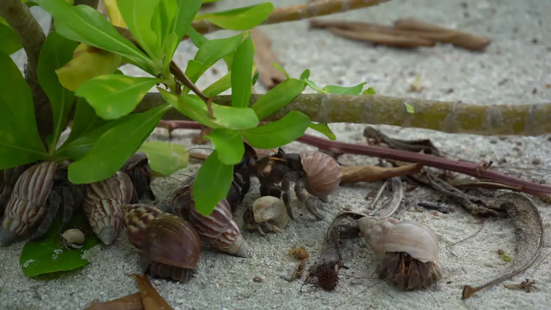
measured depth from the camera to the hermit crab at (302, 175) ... 61 cm
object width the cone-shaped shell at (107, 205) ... 3 cm
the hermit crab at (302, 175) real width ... 5 cm
